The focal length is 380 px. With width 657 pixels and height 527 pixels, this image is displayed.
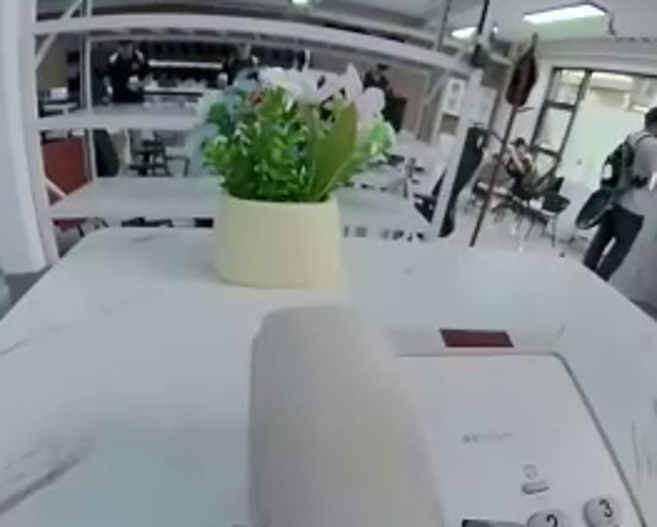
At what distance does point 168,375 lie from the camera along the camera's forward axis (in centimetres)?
22.7

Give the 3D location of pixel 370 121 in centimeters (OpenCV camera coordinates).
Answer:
(3.4, -12.0, 31.4)

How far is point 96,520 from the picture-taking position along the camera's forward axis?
0.134 meters

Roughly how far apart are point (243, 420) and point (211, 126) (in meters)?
0.248

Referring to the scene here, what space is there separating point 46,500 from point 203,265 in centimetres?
25.7

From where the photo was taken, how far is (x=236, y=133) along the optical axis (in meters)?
0.310

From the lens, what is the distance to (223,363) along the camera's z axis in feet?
0.799

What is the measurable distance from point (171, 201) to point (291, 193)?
5.687 ft

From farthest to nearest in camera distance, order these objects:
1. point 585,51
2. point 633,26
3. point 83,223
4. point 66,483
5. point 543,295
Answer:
point 585,51
point 633,26
point 83,223
point 543,295
point 66,483

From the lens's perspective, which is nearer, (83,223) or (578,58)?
(83,223)

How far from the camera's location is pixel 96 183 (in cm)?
208.3

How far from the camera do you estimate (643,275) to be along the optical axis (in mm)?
2811

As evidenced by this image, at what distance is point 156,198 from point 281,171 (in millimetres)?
1807

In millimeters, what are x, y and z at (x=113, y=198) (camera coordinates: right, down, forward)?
(-1108, -363, 1857)

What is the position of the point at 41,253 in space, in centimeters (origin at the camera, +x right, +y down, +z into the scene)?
(-144.8, -10.0, 169.4)

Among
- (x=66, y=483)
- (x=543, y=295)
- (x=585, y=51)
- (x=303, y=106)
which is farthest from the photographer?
(x=585, y=51)

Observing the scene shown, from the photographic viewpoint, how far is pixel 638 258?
2804 millimetres

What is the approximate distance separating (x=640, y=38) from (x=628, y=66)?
14.73 inches

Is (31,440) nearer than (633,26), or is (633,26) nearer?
(31,440)

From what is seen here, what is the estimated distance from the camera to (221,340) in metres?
0.264

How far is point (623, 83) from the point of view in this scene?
367.7cm

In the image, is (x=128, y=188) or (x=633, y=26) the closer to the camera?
(x=128, y=188)

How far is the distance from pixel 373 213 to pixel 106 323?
5.879 ft
